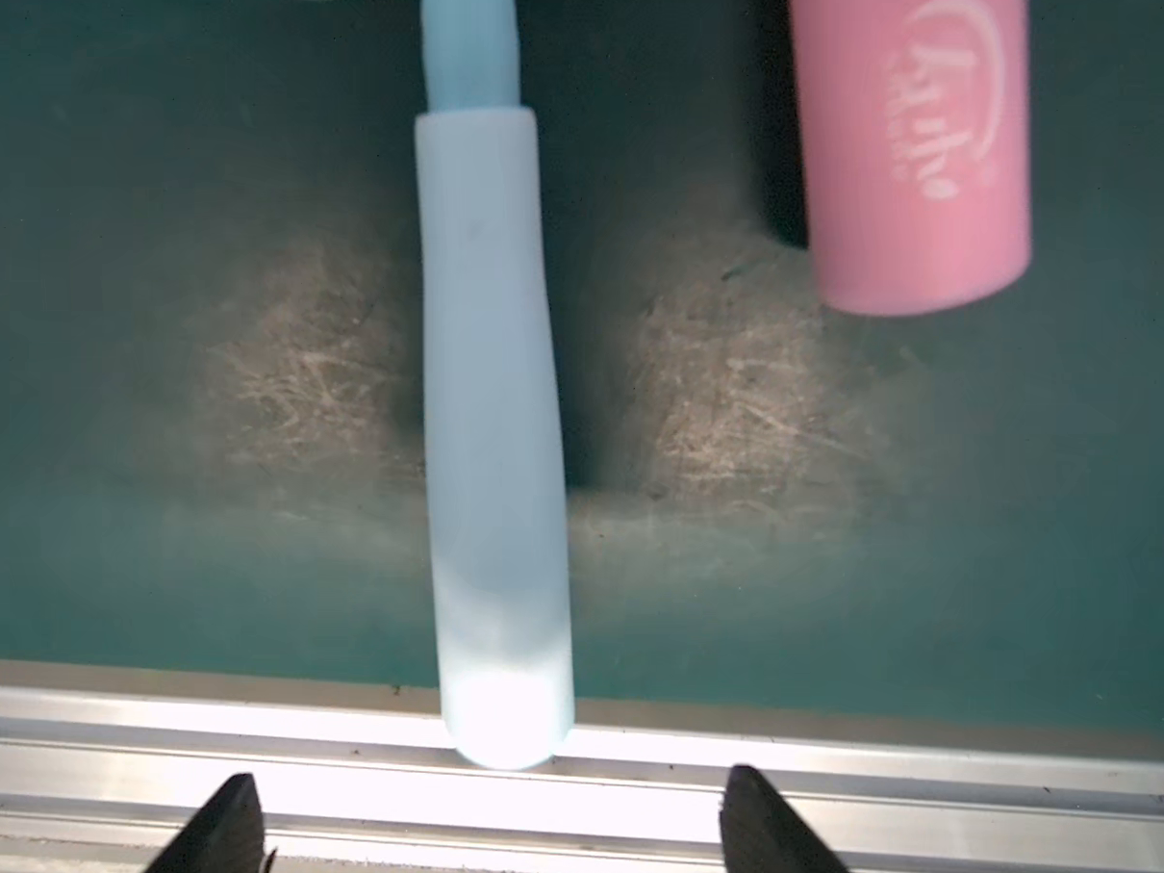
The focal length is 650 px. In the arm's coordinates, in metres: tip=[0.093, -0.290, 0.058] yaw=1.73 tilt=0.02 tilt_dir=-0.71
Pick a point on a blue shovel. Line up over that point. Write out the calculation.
Blue shovel: pixel (493, 388)
Where the gripper would land: (496, 614)
Offset right in the image ≈ -0.001 m
Offset up in the image ≈ 0.040 m
Image right, in the arm's axes = (cos(yaw), sin(yaw)) = (cos(1.73), sin(1.73)) = (-0.159, 0.987)
Image up, in the arm's axes = (-sin(yaw), cos(yaw)) = (-0.987, -0.159)
Move = offset right × image right + offset up × image up = -0.001 × (-0.159, 0.987) + 0.040 × (-0.987, -0.159) = (-0.039, -0.007) m
New position = tip + move = (0.093, -0.290) + (-0.039, -0.007) = (0.054, -0.297) m
Distance to move = √((-0.039)² + (-0.007)²) = 0.040 m
Lined up to begin with (within 0.02 m)? 0.040 ≥ 0.02, so no
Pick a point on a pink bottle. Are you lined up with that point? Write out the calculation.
Pink bottle: pixel (909, 38)
Where the gripper would land: (496, 614)
Offset right in the image ≈ 0.052 m
Offset up in the image ≈ 0.088 m
Image right, in the arm's axes = (cos(yaw), sin(yaw)) = (cos(1.73), sin(1.73)) = (-0.159, 0.987)
Image up, in the arm's axes = (-sin(yaw), cos(yaw)) = (-0.987, -0.159)
Move = offset right × image right + offset up × image up = 0.052 × (-0.159, 0.987) + 0.088 × (-0.987, -0.159) = (-0.095, 0.037) m
New position = tip + move = (0.093, -0.290) + (-0.095, 0.037) = (-0.002, -0.253) m
Distance to move = √((-0.095)² + 0.037²) = 0.102 m
Lined up (within 0.02 m)? 0.102 ≥ 0.02, so no
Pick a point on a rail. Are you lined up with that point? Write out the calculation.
Rail: pixel (976, 776)
Where the gripper would land: (496, 614)
Offset right in the image ≈ 0.123 m
Offset up in the image ≈ -0.069 m
Image right, in the arm's axes = (cos(yaw), sin(yaw)) = (cos(1.73), sin(1.73)) = (-0.159, 0.987)
Image up, in the arm's axes = (-sin(yaw), cos(yaw)) = (-0.987, -0.159)
Move = offset right × image right + offset up × image up = 0.123 × (-0.159, 0.987) + (-0.069) × (-0.987, -0.159) = (0.049, 0.132) m
New position = tip + move = (0.093, -0.290) + (0.049, 0.132) = (0.142, -0.158) m
Distance to move = √(0.049² + 0.132²) = 0.141 m
Lined up (within 0.02 m)? 0.141 ≥ 0.02, so no
